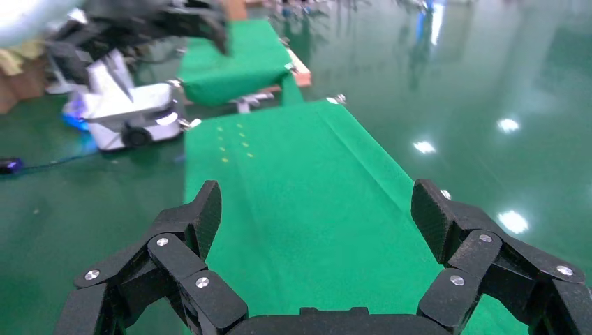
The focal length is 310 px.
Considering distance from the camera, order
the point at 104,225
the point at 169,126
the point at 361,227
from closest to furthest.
the point at 361,227 → the point at 104,225 → the point at 169,126

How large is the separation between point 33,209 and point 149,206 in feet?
2.065

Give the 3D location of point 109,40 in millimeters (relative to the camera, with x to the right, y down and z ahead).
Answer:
(-167, -116, 268)

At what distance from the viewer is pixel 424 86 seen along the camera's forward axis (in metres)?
2.333

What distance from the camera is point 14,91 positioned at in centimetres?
262.1

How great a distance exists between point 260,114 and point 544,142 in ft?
5.357

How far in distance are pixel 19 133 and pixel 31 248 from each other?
135.6 cm

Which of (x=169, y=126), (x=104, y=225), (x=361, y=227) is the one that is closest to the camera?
(x=361, y=227)

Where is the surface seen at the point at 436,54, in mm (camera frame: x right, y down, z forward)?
(1267, -1068, 2765)

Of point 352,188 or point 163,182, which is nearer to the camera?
point 352,188

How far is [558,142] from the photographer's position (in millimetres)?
1667

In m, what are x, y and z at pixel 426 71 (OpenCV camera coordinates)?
(1.073, -0.828, 2.524)

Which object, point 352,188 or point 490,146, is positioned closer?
point 352,188

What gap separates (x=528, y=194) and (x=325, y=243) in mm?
1286

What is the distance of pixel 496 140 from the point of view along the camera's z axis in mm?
1742

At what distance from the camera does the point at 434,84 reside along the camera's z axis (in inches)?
91.70

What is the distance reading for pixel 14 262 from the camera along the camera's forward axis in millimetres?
1335

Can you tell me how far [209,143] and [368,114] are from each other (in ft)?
4.618

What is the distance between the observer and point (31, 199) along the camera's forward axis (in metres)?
1.643

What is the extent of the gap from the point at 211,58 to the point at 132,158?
813 millimetres

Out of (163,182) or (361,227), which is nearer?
(361,227)

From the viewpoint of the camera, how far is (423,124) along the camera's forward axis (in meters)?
1.948

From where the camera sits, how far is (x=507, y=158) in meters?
1.622
